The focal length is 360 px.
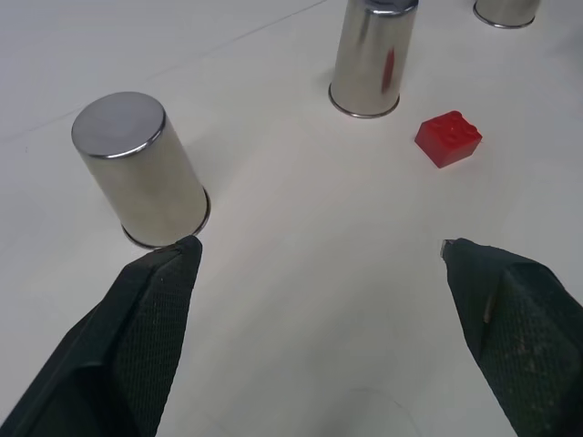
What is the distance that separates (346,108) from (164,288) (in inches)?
9.63

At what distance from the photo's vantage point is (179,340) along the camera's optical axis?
8.6cm

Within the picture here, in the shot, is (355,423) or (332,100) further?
(332,100)

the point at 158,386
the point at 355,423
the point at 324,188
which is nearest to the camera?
the point at 158,386

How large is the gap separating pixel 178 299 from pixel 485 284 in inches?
2.72

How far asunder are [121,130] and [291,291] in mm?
124

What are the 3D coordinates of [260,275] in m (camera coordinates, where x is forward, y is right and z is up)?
(0.215, -0.018, -0.033)

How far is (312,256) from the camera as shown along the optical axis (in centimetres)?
22.0

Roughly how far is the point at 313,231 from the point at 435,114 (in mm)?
143

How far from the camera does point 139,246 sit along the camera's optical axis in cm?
22.8

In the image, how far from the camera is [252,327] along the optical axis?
195mm

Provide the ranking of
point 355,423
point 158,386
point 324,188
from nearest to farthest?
point 158,386
point 355,423
point 324,188

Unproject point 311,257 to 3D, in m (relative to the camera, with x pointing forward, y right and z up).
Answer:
(0.220, 0.012, -0.023)

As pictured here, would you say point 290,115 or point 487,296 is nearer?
point 487,296

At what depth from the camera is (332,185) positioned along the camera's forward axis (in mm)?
249

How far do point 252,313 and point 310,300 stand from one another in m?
0.033

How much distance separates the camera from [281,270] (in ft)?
0.708

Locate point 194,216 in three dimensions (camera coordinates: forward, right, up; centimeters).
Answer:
(23.0, -6.2, 0.2)

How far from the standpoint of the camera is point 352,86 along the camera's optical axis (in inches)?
10.77

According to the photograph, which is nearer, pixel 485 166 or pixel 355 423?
pixel 355 423

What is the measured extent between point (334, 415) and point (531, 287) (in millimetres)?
137

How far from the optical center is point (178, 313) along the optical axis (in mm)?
84

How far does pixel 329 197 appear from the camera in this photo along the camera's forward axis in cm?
24.4
